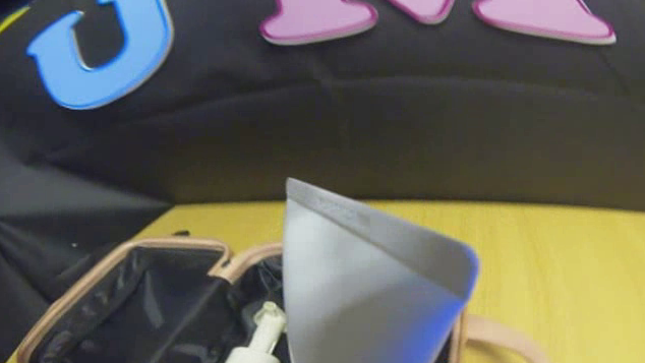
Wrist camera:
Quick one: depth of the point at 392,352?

I'd say 5.4 cm.

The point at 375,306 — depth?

Looks like 5.5 cm.

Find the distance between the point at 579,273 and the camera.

Approximately 24.0 cm.

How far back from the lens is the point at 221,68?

Roughly 35.8 cm.

